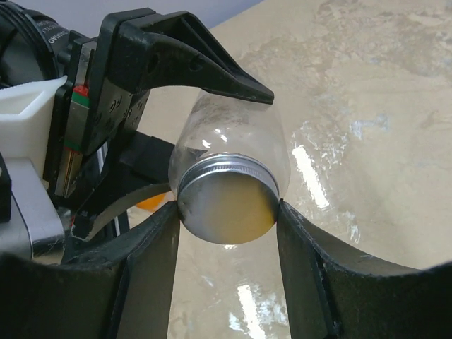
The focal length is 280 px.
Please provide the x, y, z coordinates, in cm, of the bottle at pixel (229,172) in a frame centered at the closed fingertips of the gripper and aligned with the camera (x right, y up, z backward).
(0.1, 1.8, 2.1)
